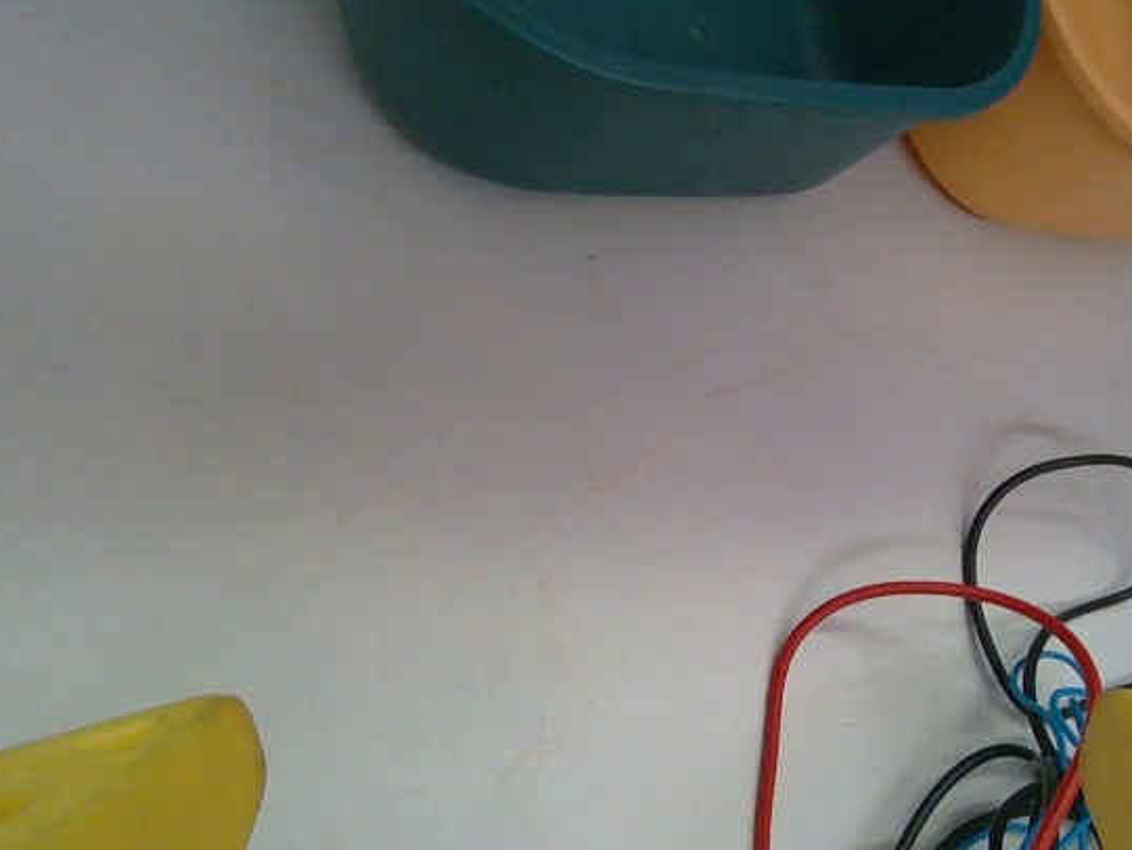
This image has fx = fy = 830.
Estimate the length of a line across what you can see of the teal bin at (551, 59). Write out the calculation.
Real span ≈ 14.8 cm
Opposite edges: (358, 61), (1028, 61)
Apparent span = 1028 - 358 = 670 px
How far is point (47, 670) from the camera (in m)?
0.134
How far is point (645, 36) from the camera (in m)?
0.219
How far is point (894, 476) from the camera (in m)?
0.227
